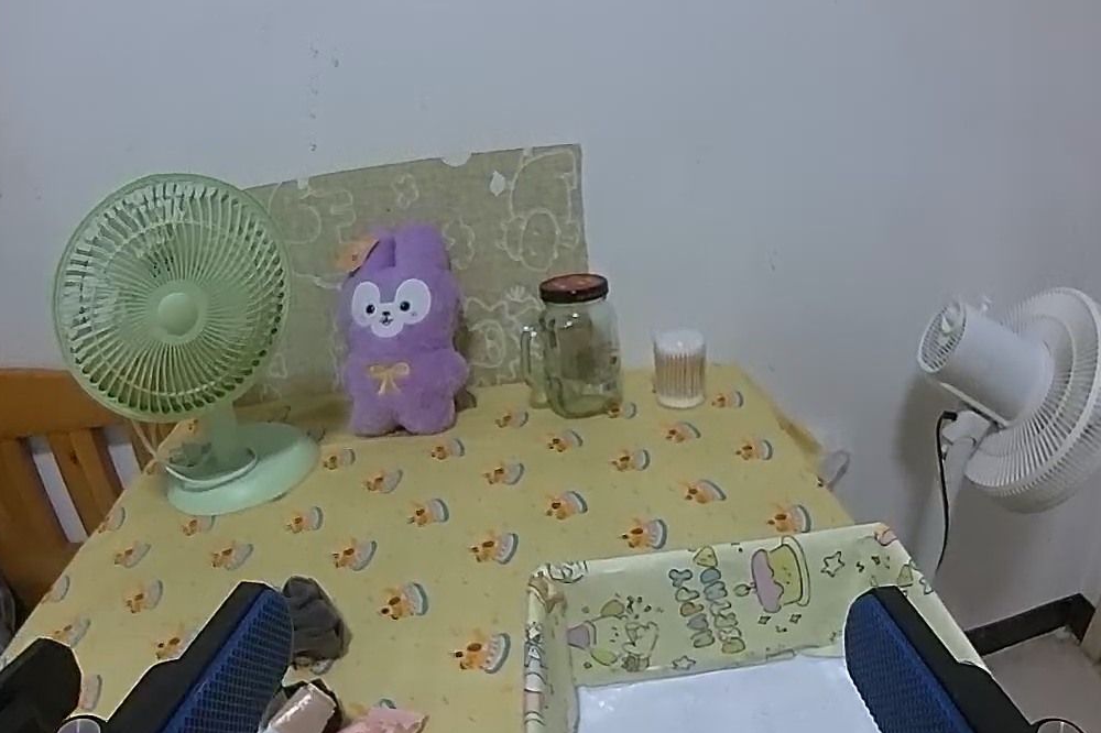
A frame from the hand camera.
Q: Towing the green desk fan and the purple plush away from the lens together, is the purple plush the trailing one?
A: no
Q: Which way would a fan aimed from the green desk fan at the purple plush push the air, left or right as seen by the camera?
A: right
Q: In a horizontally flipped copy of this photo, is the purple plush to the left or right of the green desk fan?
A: left
